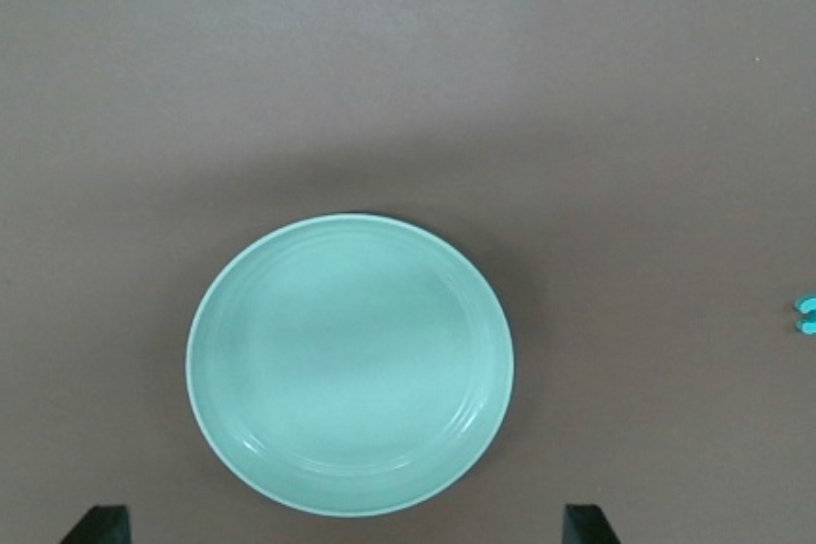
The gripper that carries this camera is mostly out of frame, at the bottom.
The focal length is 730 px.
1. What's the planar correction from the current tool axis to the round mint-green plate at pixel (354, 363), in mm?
Move 16 mm to the left and 39 mm down.
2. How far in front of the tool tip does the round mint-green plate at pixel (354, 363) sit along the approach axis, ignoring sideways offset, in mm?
296 mm in the pointing direction.
